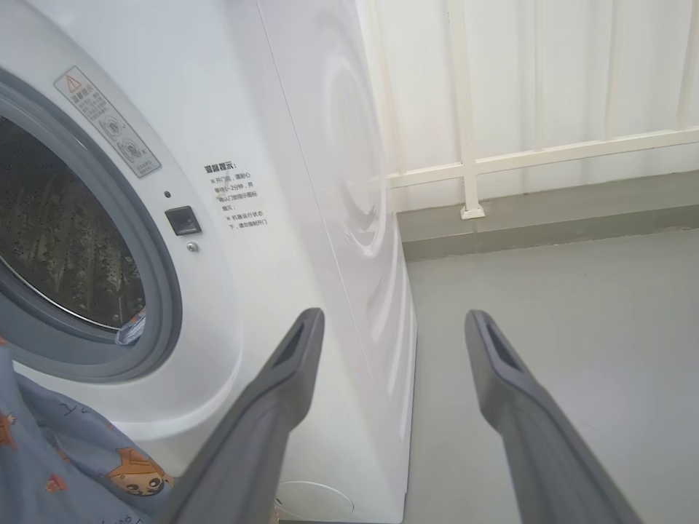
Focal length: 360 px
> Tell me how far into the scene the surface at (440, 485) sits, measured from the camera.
0.491 m.
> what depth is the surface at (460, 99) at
0.821 m.
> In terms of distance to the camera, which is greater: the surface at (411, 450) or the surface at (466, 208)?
The surface at (466, 208).
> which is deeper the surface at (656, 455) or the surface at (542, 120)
The surface at (542, 120).
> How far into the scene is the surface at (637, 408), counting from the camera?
0.484 m.
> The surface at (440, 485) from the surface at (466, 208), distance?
0.711 m.
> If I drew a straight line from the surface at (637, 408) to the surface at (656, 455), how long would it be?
0.075 m.
